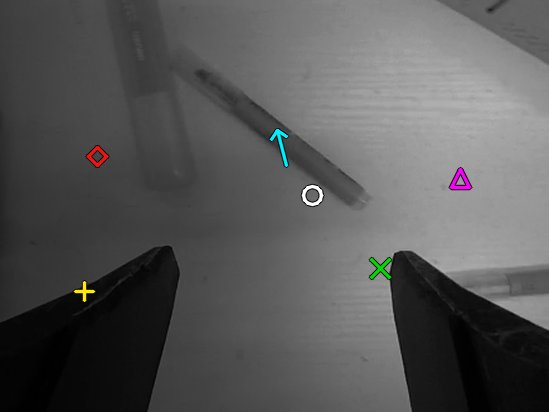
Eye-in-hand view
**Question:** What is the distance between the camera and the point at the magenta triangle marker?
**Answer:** roughly 9.6 inches

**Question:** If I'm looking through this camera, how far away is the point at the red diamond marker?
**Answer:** roughly 10.3 inches

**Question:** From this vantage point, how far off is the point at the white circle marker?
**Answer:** roughly 10.0 inches

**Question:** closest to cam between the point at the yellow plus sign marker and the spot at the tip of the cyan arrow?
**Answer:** the point at the yellow plus sign marker

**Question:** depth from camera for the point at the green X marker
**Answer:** roughly 10.0 inches

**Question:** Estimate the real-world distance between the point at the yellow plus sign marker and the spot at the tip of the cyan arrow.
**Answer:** roughly 6.0 inches

